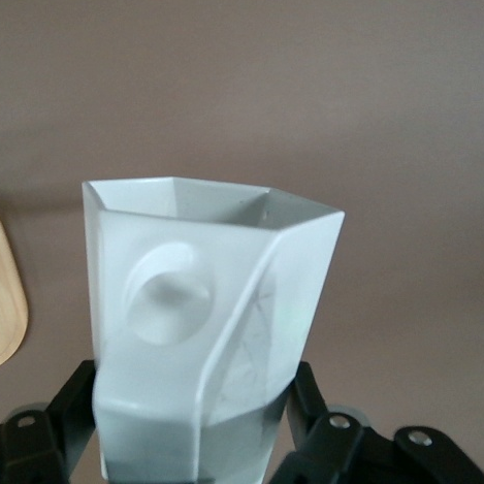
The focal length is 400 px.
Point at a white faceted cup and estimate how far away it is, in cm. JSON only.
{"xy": [207, 269], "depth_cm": 12.6}
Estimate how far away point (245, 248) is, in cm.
12.3
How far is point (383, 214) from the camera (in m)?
0.546
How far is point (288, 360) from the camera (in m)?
0.153
